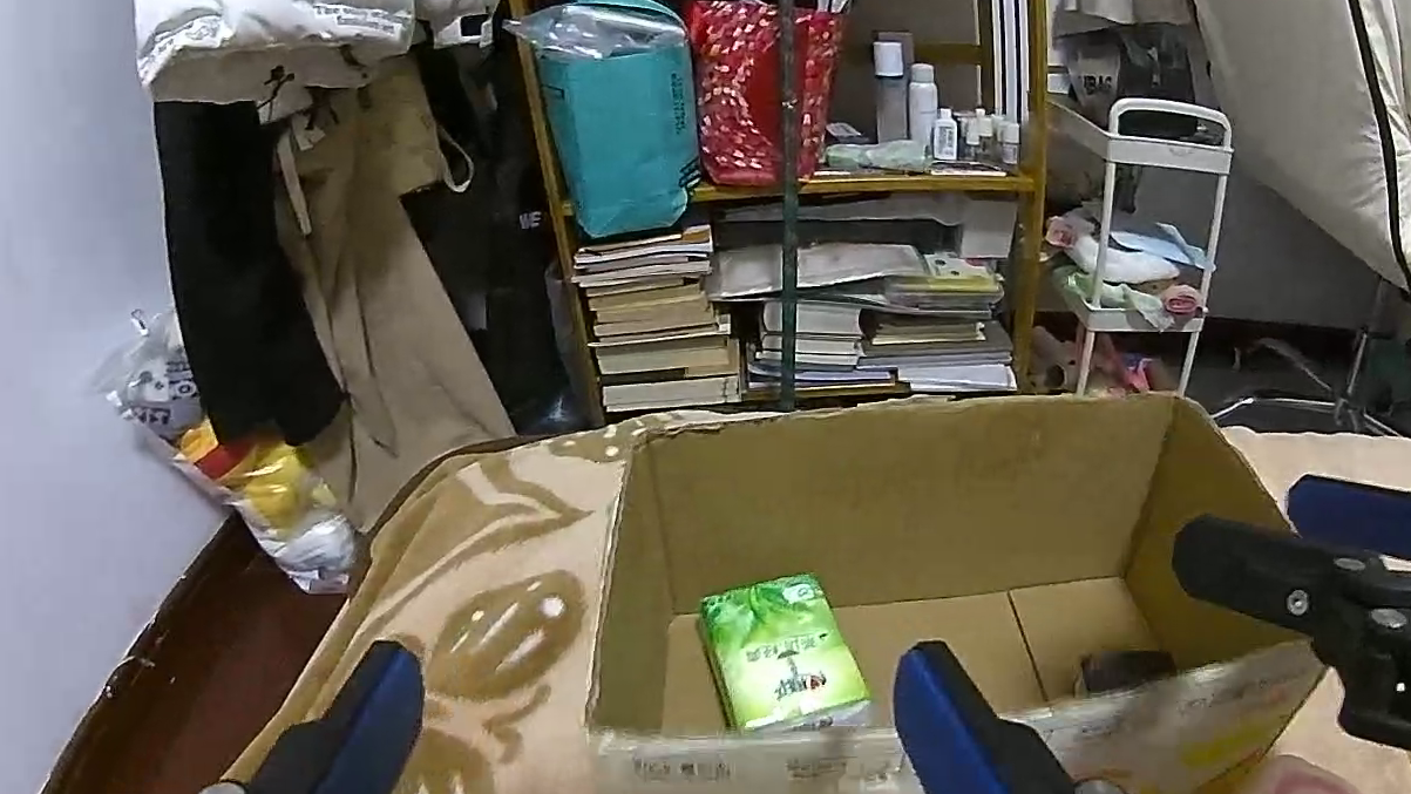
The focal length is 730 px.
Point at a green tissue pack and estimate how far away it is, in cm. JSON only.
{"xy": [780, 655], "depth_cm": 27.2}
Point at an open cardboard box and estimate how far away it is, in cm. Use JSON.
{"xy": [891, 502], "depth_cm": 29.4}
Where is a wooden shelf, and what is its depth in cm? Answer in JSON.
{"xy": [883, 183], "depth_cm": 88.0}
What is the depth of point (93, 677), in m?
0.769
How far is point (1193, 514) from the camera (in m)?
0.248
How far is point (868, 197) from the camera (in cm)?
95.4
